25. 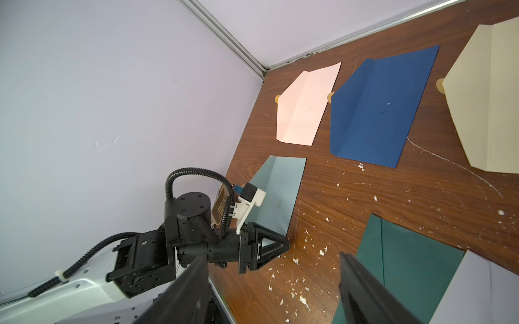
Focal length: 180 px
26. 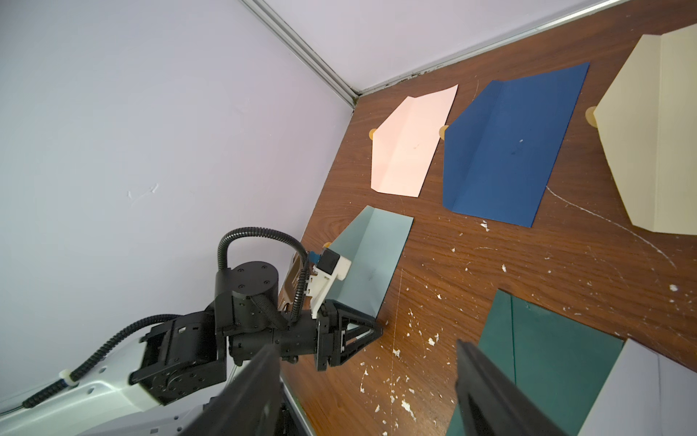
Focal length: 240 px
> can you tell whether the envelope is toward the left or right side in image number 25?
right
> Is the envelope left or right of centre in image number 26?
right
